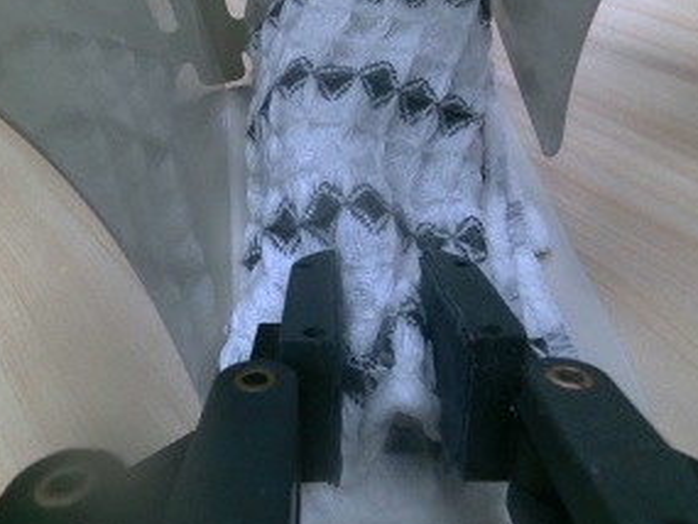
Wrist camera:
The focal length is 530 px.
- Is the patterned white cloth at (x=371, y=155) more distant from the camera than 4.7 cm?
- yes
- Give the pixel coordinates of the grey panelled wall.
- not visible
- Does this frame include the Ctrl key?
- no
